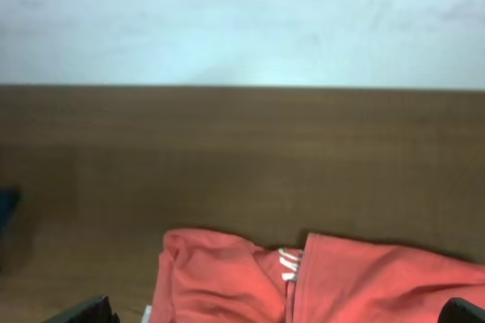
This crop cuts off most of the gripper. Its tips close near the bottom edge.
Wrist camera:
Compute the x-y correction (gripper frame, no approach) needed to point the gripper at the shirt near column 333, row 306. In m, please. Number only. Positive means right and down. 0.064, 0.218
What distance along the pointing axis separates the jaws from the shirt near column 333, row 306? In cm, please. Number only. 23.3
